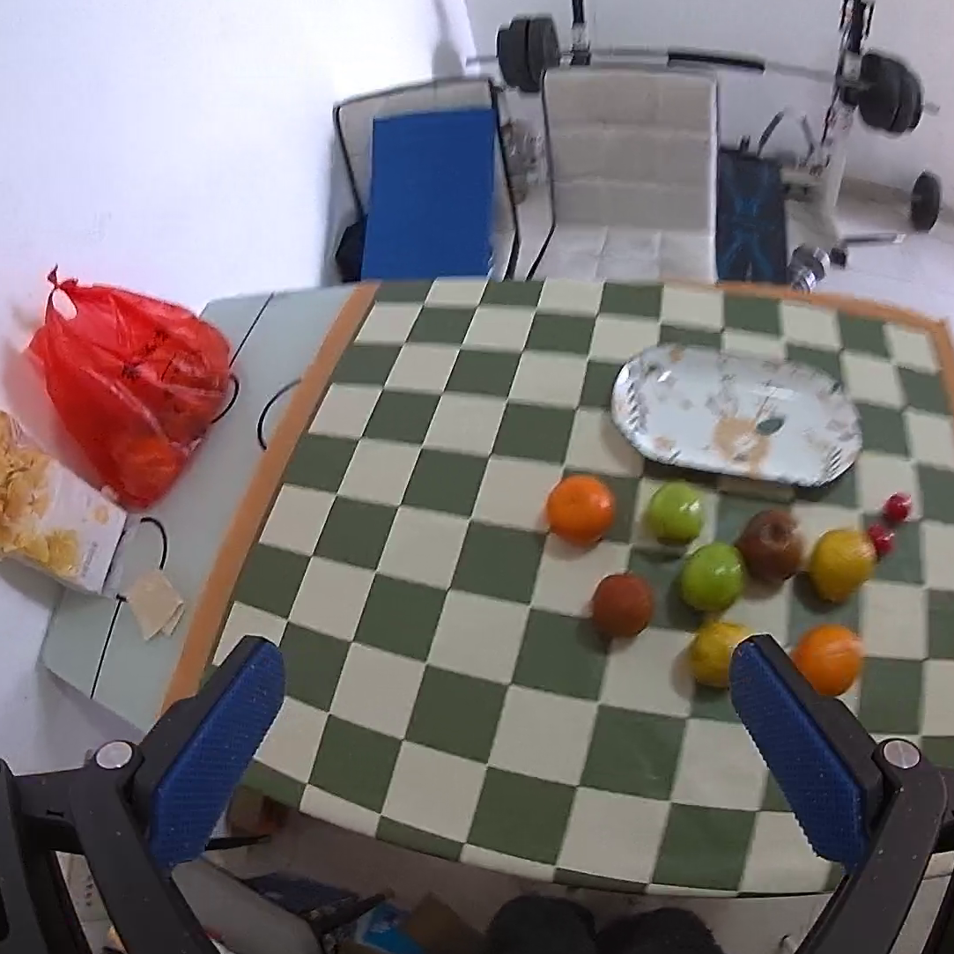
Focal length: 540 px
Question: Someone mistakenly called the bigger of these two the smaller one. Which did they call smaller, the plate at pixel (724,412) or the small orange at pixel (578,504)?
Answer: the plate

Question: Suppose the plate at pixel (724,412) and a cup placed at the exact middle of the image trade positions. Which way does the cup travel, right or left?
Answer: right

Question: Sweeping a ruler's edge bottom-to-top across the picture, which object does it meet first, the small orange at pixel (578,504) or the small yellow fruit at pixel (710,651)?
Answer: the small yellow fruit

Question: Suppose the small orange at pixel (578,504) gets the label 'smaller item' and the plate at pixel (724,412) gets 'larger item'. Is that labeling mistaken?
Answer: no

